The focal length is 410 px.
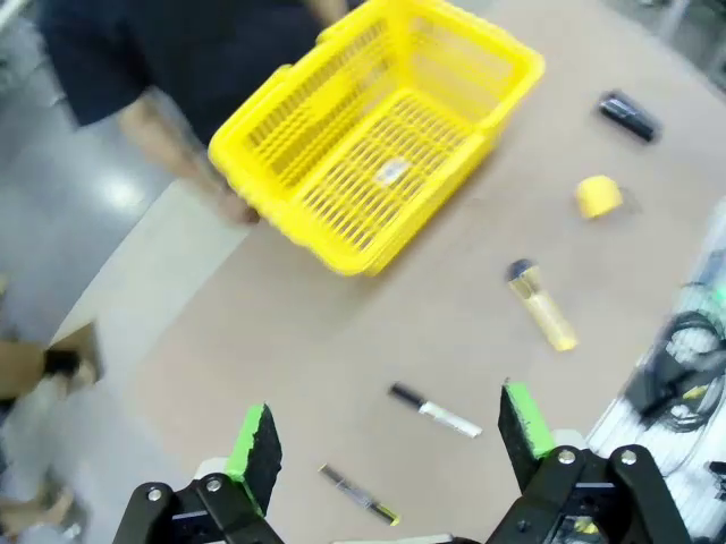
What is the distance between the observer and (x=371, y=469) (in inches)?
20.49

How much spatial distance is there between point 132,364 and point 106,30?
154.1 centimetres

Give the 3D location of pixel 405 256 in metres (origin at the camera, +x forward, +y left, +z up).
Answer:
(0.587, -0.064, 0.027)

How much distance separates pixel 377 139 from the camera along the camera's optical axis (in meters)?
0.64

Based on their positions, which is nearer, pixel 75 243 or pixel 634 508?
pixel 634 508

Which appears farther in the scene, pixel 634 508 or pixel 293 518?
pixel 293 518

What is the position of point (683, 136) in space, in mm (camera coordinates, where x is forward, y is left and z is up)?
(552, -589, 254)

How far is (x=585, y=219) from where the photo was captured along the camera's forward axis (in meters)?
0.56

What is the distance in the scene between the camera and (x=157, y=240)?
173.1 centimetres

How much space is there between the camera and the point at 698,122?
550 mm

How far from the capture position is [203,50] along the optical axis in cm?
50.6

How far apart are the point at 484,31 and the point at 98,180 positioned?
7.274 ft

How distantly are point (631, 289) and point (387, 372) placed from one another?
385 millimetres

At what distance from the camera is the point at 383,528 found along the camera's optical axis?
49.5cm

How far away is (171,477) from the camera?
1.42 m

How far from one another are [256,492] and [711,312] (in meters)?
0.94

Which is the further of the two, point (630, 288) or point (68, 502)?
point (68, 502)
